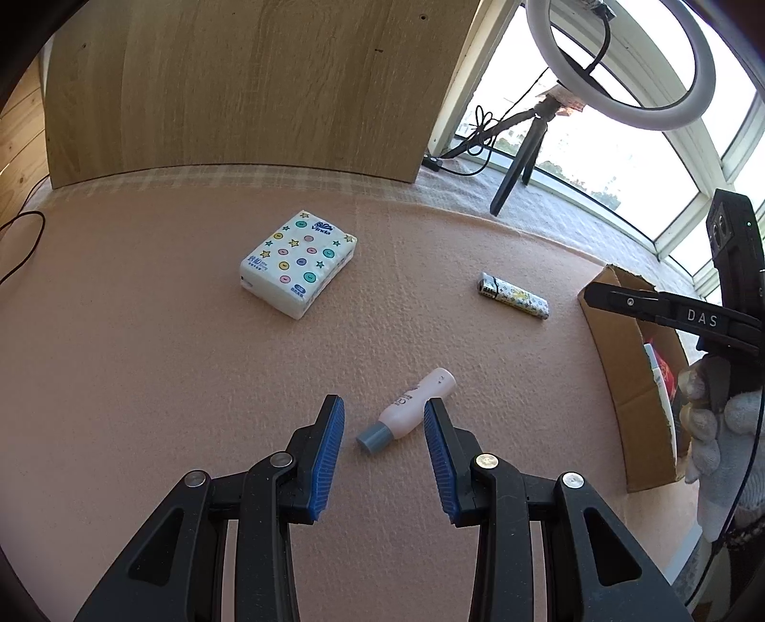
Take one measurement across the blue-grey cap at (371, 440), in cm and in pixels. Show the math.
Real span ≈ 1.8 cm
Edges: (362, 447), (389, 428)
Apparent span = √((389 - 362)² + (447 - 428)²) = 33 px
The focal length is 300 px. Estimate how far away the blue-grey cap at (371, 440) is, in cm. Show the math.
Depth = focal length · real span / apparent span = 300 · 1.8 / 33 = 16.4 cm
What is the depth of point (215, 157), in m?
0.25
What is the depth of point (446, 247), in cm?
27.9
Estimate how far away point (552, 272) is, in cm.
32.0
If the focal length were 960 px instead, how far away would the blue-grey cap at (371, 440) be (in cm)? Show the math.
Depth = focal length · real span / apparent span = 960 · 1.8 / 33 = 52.4 cm
